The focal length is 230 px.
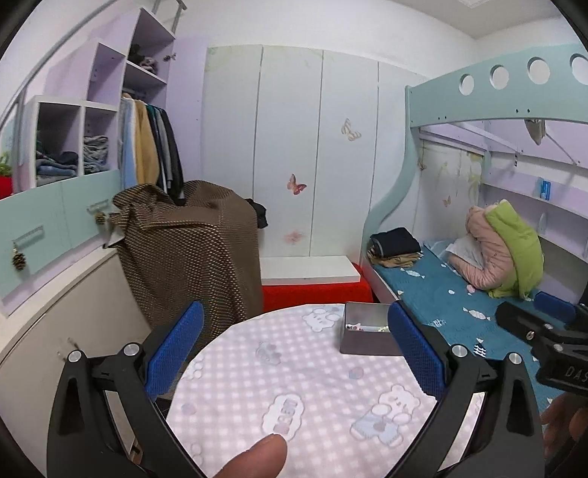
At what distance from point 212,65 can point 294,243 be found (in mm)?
1362

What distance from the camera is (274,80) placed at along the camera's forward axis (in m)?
1.215

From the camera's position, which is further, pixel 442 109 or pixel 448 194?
pixel 448 194

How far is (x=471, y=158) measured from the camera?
1.442 m

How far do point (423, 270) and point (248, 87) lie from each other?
1622 millimetres

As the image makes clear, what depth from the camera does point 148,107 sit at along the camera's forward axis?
89.8cm

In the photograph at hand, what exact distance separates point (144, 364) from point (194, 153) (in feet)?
4.809

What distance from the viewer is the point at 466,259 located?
119.6 centimetres

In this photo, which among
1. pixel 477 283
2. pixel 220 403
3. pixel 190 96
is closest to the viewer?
pixel 220 403

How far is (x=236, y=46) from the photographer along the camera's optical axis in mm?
1094

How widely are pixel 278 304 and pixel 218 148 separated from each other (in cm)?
102.5

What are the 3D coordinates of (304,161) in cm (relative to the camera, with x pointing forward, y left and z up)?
(141.5, -6.8, 49.5)

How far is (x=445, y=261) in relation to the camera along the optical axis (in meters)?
1.423

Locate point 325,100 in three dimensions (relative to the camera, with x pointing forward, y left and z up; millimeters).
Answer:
(1285, -198, 885)

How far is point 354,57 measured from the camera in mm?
1177

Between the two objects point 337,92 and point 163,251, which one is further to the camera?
point 337,92

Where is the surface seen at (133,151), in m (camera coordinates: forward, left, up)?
(0.793, 0.718, 0.384)

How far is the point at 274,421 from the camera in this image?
0.891 ft

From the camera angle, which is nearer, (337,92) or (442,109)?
(442,109)

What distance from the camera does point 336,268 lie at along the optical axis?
1.465 meters

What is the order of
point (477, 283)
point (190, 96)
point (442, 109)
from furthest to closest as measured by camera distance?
1. point (190, 96)
2. point (477, 283)
3. point (442, 109)

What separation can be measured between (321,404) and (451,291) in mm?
1150

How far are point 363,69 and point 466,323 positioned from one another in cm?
163.9
